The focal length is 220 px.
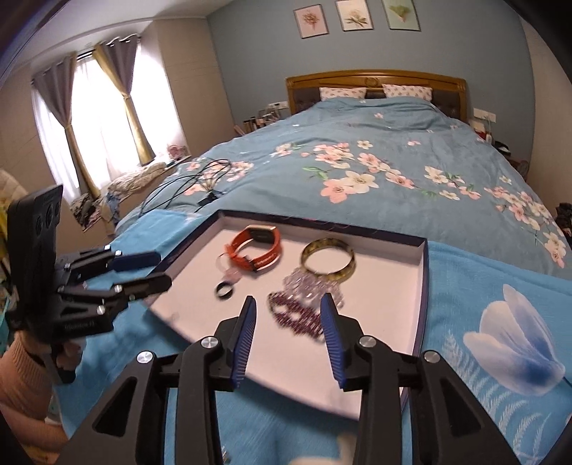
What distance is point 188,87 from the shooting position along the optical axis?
184.4 centimetres

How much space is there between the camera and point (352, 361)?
0.070 meters

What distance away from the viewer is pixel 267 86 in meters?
2.044

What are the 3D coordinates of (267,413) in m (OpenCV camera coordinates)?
(-0.016, 0.129, 0.136)

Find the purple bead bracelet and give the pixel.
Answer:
(300,316)

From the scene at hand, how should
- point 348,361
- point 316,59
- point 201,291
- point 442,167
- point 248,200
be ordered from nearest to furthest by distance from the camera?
point 348,361
point 201,291
point 248,200
point 442,167
point 316,59

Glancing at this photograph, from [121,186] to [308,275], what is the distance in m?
2.255

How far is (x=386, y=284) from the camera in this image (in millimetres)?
207

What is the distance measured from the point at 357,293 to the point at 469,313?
4.86 inches

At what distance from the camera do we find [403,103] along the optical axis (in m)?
1.265

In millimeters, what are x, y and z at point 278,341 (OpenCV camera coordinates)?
(-8, 84, 185)

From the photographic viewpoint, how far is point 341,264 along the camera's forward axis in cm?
24.1

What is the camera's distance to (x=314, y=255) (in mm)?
260

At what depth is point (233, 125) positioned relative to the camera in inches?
102.99

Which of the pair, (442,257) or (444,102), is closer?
(442,257)

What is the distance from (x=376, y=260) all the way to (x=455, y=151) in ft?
3.073

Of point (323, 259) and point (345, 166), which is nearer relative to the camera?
point (323, 259)

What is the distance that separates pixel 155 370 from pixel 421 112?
6.058 ft
